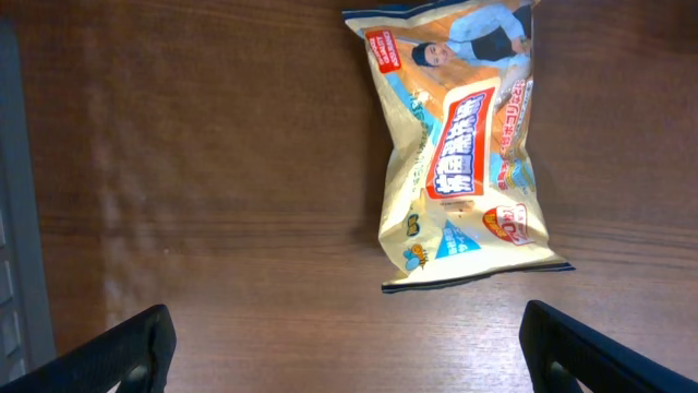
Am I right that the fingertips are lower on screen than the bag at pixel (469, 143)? yes
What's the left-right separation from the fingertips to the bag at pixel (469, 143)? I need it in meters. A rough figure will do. 0.08 right
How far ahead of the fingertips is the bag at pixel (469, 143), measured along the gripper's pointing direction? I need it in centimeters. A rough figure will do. 17
